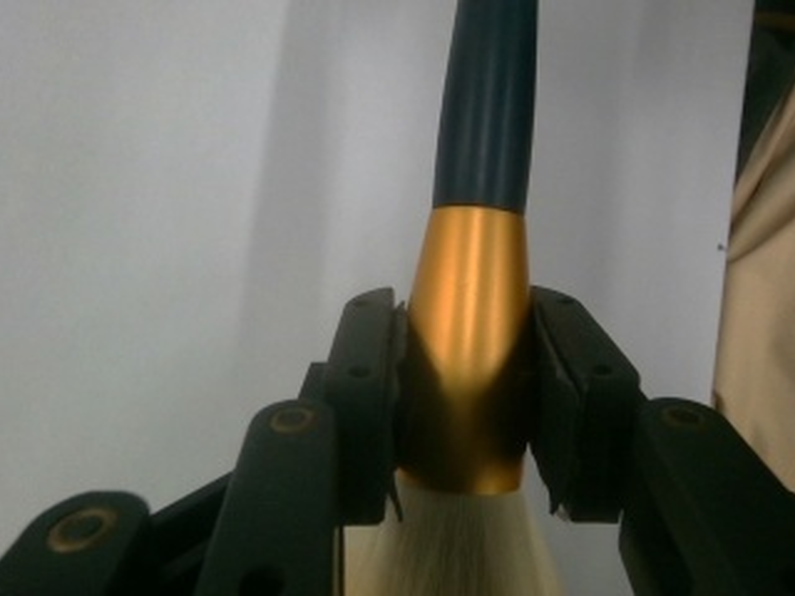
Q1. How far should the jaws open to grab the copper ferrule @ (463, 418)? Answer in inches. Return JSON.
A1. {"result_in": 0.7}

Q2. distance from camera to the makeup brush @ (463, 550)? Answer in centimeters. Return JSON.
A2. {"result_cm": 7.8}

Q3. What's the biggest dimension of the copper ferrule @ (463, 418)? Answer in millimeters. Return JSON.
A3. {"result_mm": 43}

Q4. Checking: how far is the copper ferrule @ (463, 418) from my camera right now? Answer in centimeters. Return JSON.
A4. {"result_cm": 8.0}

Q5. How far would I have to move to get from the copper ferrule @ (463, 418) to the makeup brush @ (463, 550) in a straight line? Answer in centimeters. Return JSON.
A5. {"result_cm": 1.9}

